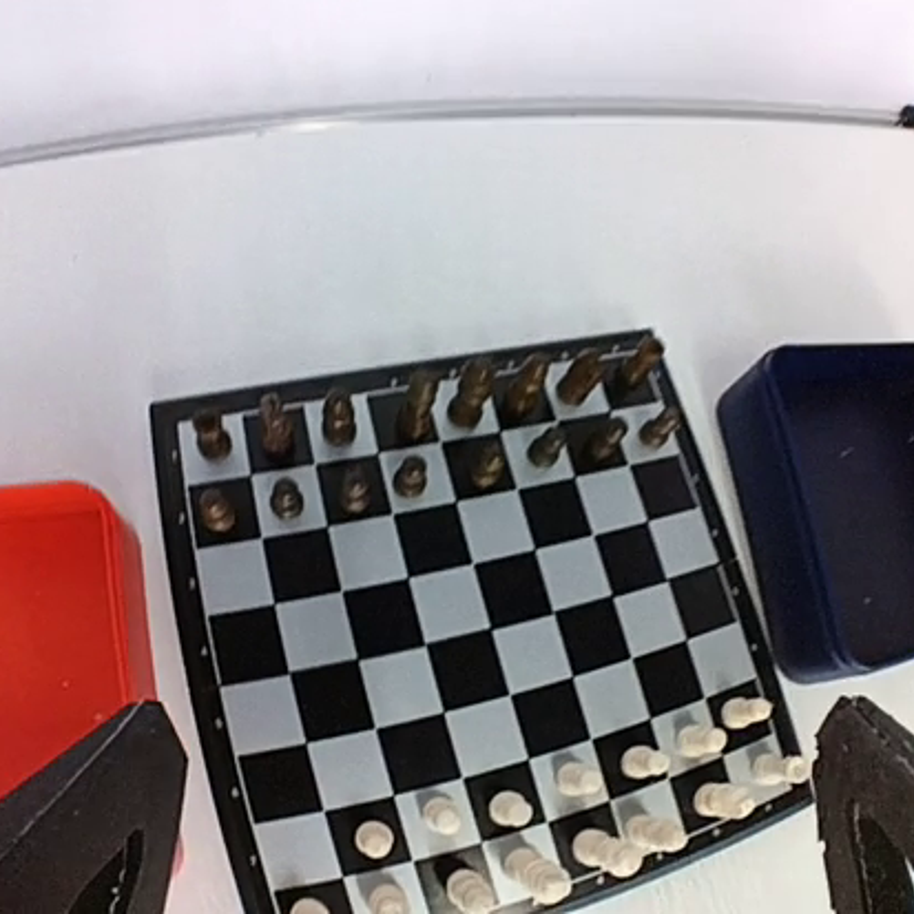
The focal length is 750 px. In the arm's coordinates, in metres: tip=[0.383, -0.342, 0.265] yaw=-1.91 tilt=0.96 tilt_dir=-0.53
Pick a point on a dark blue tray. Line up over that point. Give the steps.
Dark blue tray: pixel (884, 505)
Where the gripper would land: (353, 745)
Offset right in the image ≈ 0.320 m
Offset up in the image ≈ 0.132 m
Image right, in the arm's axes = (cos(yaw), sin(yaw)) = (cos(-1.91), sin(-1.91)) = (-0.333, -0.943)
Image up, in the arm's axes = (-sin(yaw), cos(yaw)) = (0.943, -0.333)
Move = offset right × image right + offset up × image up = 0.320 × (-0.333, -0.943) + 0.132 × (0.943, -0.333) = (0.018, -0.346) m
Target = tip + move = (0.383, -0.342) + (0.018, -0.346) = (0.401, -0.688) m
Length of the move = √(0.018² + (-0.346)²) = 0.346 m
Already lined up (within 0.02 m)? 0.346 ≥ 0.02, so no
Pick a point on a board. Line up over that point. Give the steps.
Board: pixel (461, 638)
Where the gripper would land: (353, 745)
Offset right in the image ≈ 0.047 m
Offset up in the image ≈ 0.051 m
Image right, in the arm's axes = (cos(yaw), sin(yaw)) = (cos(-1.91), sin(-1.91)) = (-0.333, -0.943)
Image up, in the arm's axes = (-sin(yaw), cos(yaw)) = (0.943, -0.333)
Move = offset right × image right + offset up × image up = 0.047 × (-0.333, -0.943) + 0.051 × (0.943, -0.333) = (0.032, -0.061) m
Target = tip + move = (0.383, -0.342) + (0.032, -0.061) = (0.415, -0.403) m
Length of the move = √(0.032² + (-0.061)²) = 0.069 m
Already lined up (within 0.02 m)? 0.069 ≥ 0.02, so no
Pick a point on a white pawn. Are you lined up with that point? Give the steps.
White pawn: pixel (742, 713)
Where the gripper would land: (353, 745)
Offset right in the image ≈ 0.185 m
Offset up in the image ≈ 0.011 m
Image right, in the arm's axes = (cos(yaw), sin(yaw)) = (cos(-1.91), sin(-1.91)) = (-0.333, -0.943)
Image up, in the arm's axes = (-sin(yaw), cos(yaw)) = (0.943, -0.333)
Move = offset right × image right + offset up × image up = 0.185 × (-0.333, -0.943) + 0.011 × (0.943, -0.333) = (-0.051, -0.178) m
Target = tip + move = (0.383, -0.342) + (-0.051, -0.178) = (0.332, -0.520) m
Length of the move = √((-0.051)² + (-0.178)²) = 0.185 m
Lined up (within 0.02 m)? 0.185 ≥ 0.02, so no
